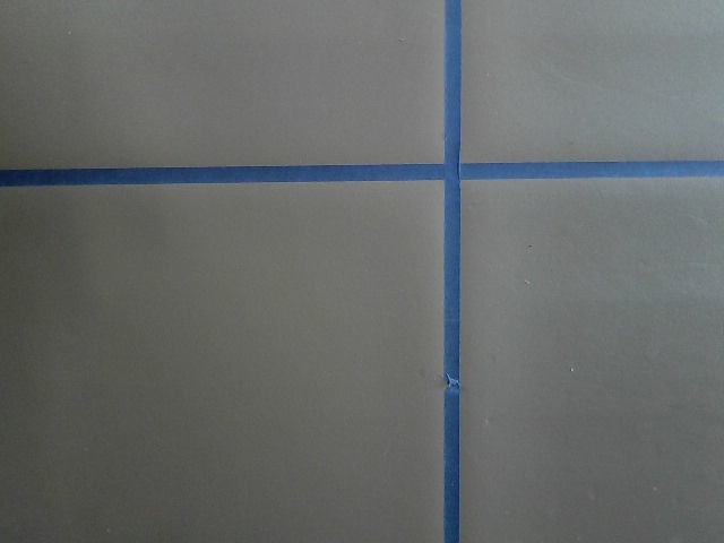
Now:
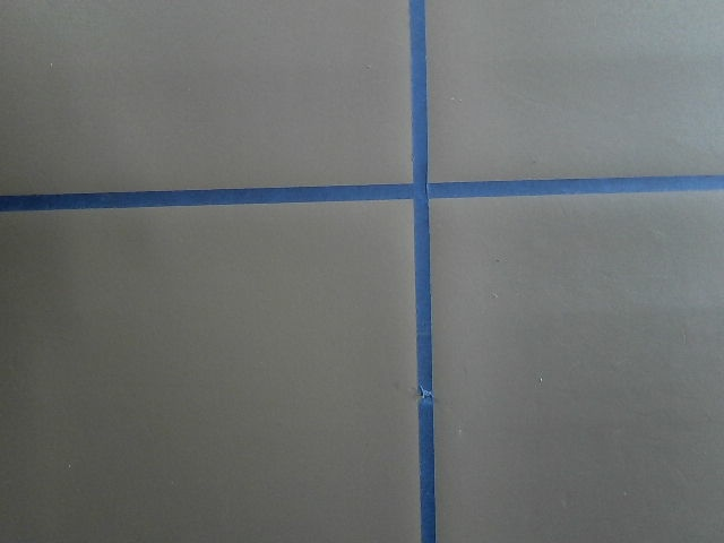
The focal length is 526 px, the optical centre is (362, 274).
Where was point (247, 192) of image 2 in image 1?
[271, 170]
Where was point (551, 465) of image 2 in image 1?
[580, 458]
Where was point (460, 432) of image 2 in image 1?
[487, 422]
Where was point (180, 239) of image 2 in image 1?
[201, 217]
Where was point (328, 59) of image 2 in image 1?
[358, 31]
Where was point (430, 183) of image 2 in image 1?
[462, 164]
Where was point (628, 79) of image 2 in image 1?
[672, 58]
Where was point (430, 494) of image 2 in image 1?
[454, 485]
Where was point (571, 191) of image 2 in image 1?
[610, 175]
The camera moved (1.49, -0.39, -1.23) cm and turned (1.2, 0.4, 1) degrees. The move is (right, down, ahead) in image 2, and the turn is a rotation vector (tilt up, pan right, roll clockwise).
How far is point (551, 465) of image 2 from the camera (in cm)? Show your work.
Same point in image 1: (580, 458)
Lens distortion: small
Without the rotation = (580, 458) rotated by (-1.2, -0.4, -1) degrees = (581, 466)
Disparity in x = 581 − 551 = 30 px
Pixels from centre = 581 − 362 = 219 px
Depth = (focal length × move right − pixels from centre × move ahead) / disparity = (526 × 1.49 − 219 × (-1.23)) / 30 = (783.74 − (-269.37)) / 30 = 1053.11 / 30 = 35.1 cm
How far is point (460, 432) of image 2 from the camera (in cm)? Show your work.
Same point in image 1: (487, 422)
Lens distortion: small
Without the rotation = (487, 422) rotated by (-1.2, -0.4, -1) degrees = (487, 432)
Disparity in x = 487 − 460 = 27 px
Pixels from centre = 487 − 362 = 125 px
Depth = (focal length × move right − pixels from centre × move ahead) / disparity = (526 × 1.49 − 125 × (-1.23)) / 27 = (783.74 − (-153.75)) / 27 = 937.49 / 27 = 34.7 cm
